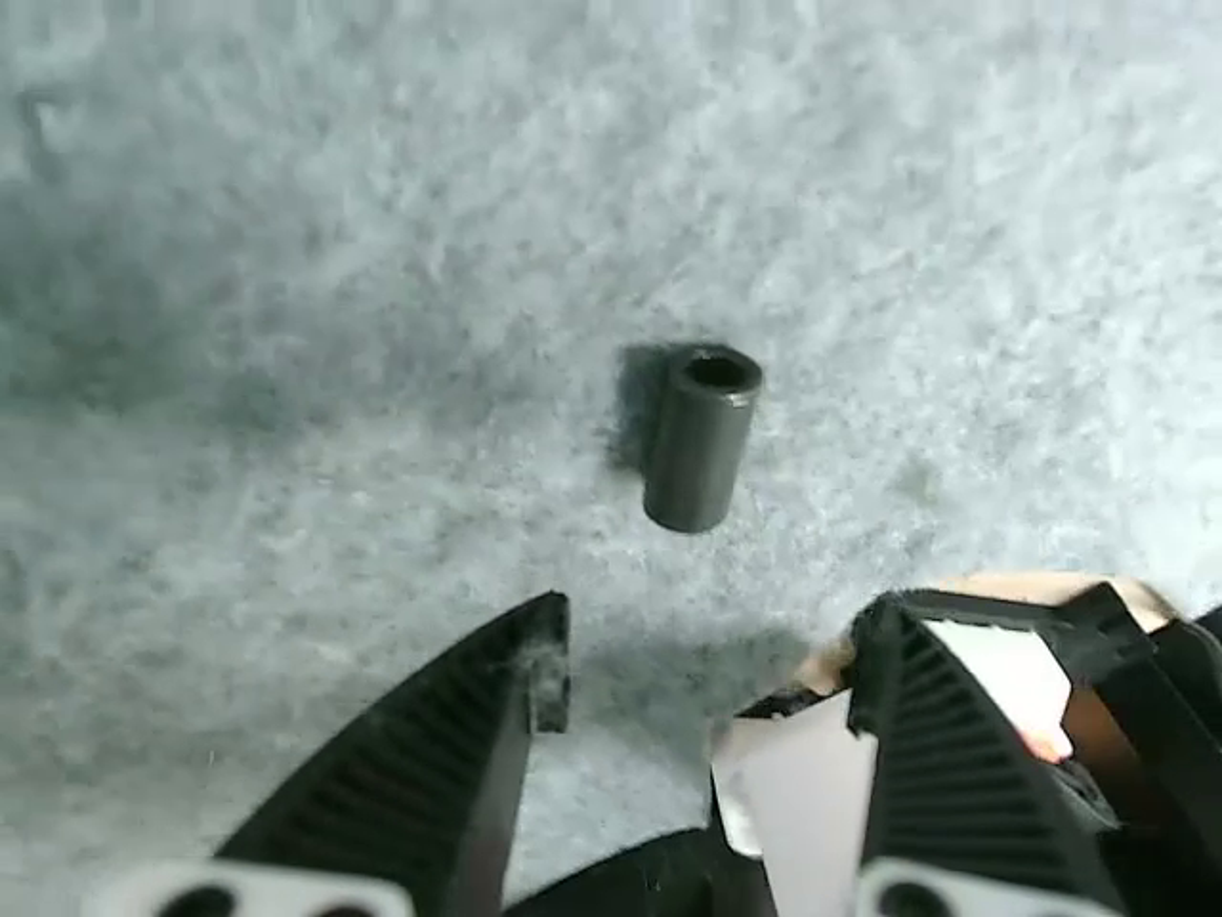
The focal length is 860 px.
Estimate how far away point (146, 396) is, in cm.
14.3
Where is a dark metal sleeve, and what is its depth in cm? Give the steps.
Pixel: (715, 383)
Edges: (674, 530), (723, 347)
Size in pixels = √((723 - 674)² + (530 - 347)²) = 189 px
True size ≈ 3.7 cm
Depth = focal length · true size / size in pixels = 860 · 3.7 / 189 = 16.8 cm
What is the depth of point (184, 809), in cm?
22.5
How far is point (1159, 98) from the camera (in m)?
0.137
